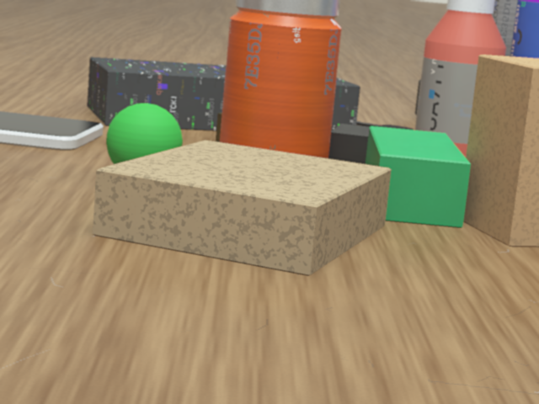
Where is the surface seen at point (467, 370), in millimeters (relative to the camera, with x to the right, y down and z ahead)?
(61, 52, 360)

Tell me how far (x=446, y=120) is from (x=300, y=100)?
152mm

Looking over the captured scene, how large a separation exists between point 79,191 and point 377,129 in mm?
174

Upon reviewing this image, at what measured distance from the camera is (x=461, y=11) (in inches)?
29.18

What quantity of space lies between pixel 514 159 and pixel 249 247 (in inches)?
5.68

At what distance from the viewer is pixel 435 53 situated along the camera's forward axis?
74.3cm

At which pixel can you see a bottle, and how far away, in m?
(456, 67), 0.736 m

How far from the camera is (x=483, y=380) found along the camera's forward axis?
353mm

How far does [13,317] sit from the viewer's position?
14.59 inches

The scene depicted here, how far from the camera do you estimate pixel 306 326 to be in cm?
38.9

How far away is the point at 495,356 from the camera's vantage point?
1.235 feet

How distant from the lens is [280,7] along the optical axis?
2.023 ft

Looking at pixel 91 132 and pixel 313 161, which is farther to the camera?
pixel 91 132

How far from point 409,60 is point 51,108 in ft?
2.830

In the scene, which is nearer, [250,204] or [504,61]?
[250,204]

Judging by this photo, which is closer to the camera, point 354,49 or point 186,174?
point 186,174

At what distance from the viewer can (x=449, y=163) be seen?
55.6 cm

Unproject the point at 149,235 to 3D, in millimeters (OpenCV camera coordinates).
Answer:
(-49, 14, 473)

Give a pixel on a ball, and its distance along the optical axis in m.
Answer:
(141, 133), 0.588 m
